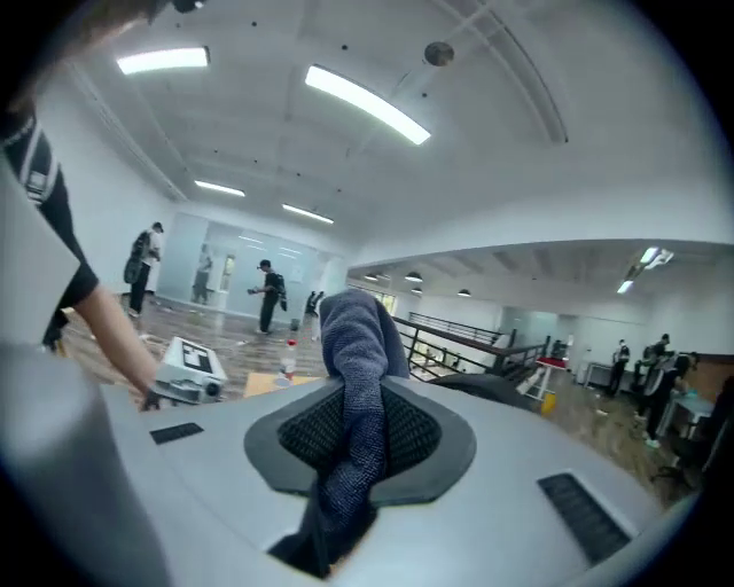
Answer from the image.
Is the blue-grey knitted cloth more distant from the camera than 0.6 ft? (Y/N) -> N
